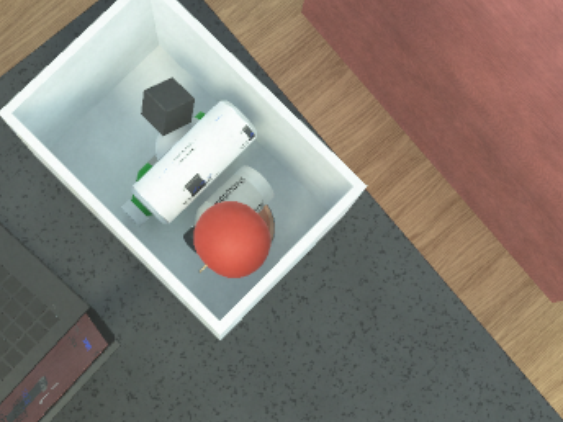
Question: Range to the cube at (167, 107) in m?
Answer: 1.18

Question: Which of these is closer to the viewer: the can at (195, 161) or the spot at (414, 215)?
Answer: can at (195, 161)

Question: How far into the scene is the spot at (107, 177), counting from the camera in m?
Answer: 1.34

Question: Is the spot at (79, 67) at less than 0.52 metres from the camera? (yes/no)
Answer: No

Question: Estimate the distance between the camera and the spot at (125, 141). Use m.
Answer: 1.34

